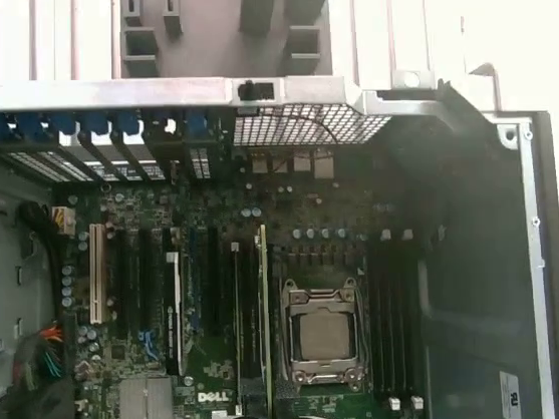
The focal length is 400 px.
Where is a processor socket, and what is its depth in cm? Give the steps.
Position in the image: (320, 331)
Opposite edges: (322, 289), (324, 383)
Span in the image = sqrt((324 - 322)^2 + (383 - 289)^2) = 94 px
Actual span: about 8.3 cm
Depth = focal length * actual span / span in the image = 400 * 8.3 / 94 = 35.3 cm
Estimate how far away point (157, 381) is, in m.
0.342
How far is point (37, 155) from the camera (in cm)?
27.2
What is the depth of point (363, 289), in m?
0.364
